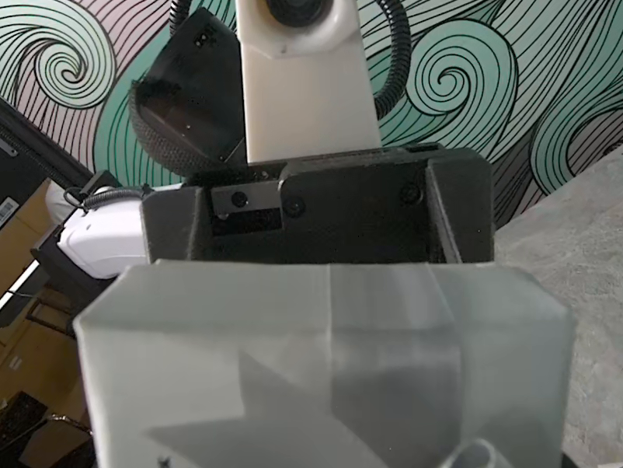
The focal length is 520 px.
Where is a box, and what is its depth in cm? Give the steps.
Location: (289, 389)
Endpoints: (99, 458), (561, 458)
Size in the image = 561 - 99 = 462 px
Physical size: about 6.7 cm
Depth = focal length * physical size / size in the image = 520 * 6.7 / 462 = 7.5 cm
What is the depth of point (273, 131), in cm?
18.7
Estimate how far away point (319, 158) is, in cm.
18.7
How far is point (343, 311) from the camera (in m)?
0.079
